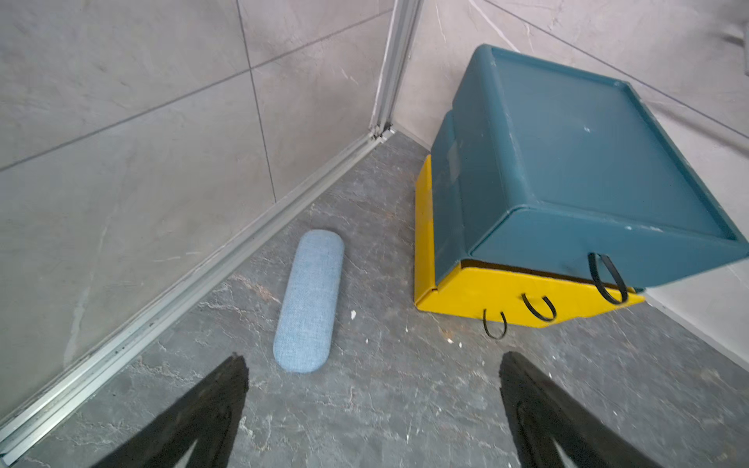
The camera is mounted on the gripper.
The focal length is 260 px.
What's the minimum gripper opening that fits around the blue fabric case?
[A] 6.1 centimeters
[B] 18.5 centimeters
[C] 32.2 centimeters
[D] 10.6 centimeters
A
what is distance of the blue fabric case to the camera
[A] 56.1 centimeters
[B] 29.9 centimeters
B
